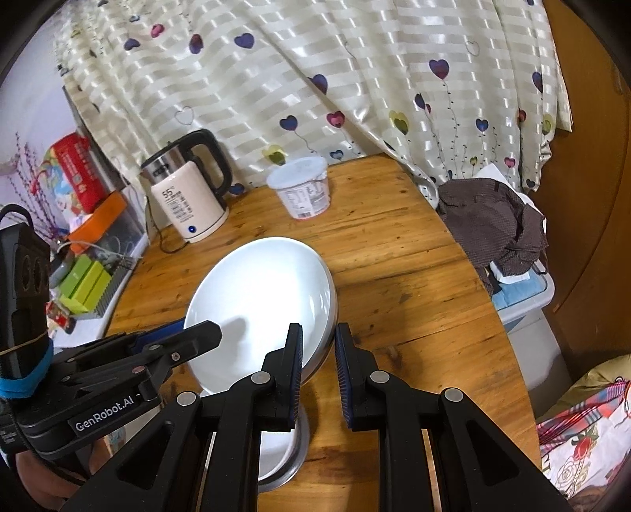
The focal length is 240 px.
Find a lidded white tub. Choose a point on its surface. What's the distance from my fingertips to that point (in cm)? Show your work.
Where the fingertips would meet: at (316, 334), depth ≈ 12.9 cm
Lidded white tub: at (302, 189), depth ≈ 40.2 cm
Forward = object depth - fingertip depth = 40.2 - 12.9 = 27.3 cm
Right of the fingertips ≈ -2.3 cm
Down from the fingertips ≈ -17.0 cm
Total distance = sqrt(forward^2 + right^2 + down^2) = sqrt(27.3^2 + (-2.3)^2 + (-17.0)^2) = 32.2 cm
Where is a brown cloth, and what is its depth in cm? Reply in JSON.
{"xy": [493, 221], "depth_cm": 50.3}
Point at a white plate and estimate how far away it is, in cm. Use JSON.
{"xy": [256, 292], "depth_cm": 17.4}
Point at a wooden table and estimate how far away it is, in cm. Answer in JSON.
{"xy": [414, 295], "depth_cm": 28.0}
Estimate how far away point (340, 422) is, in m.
0.21
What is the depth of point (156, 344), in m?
0.11
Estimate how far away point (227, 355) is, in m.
0.16
